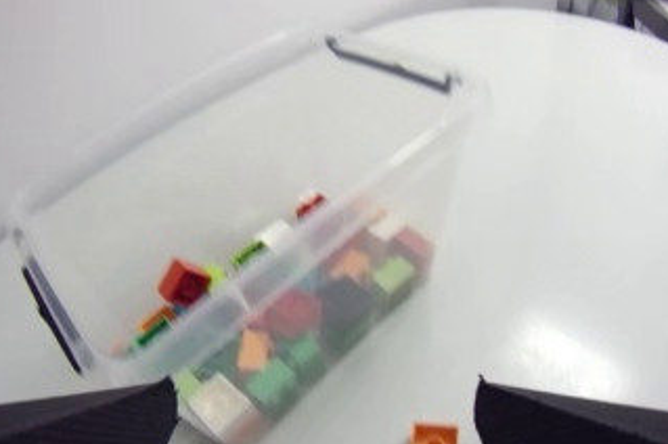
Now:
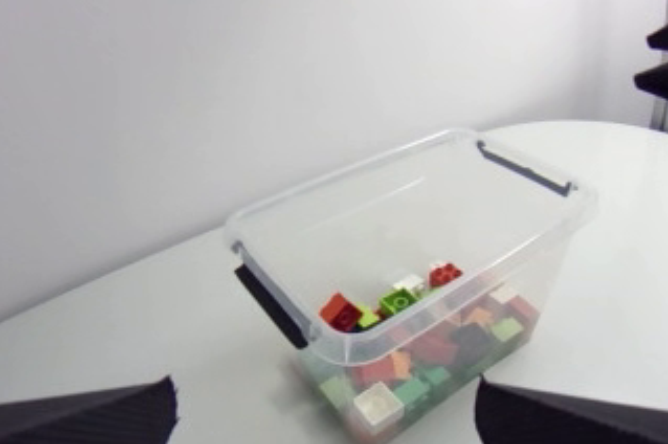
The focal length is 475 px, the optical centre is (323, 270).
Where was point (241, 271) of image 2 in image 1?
[25, 270]
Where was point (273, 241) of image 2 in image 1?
[70, 216]
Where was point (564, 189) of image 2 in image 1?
[444, 85]
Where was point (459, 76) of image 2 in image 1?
out of view
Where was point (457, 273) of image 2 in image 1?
[328, 204]
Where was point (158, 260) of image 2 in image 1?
[5, 244]
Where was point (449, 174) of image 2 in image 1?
[297, 86]
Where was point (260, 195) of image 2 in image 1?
[105, 145]
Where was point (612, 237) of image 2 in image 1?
[520, 135]
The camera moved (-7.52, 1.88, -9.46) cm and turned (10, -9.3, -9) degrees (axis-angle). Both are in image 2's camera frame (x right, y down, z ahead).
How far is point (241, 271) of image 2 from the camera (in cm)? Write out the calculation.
Match in image 1: (25, 270)
Lens distortion: too large to triangulate
Depth ≈ 36.4 cm
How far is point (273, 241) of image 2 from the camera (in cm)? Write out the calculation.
Match in image 1: (70, 216)
Lens distortion: too large to triangulate
Depth ≈ 41.4 cm
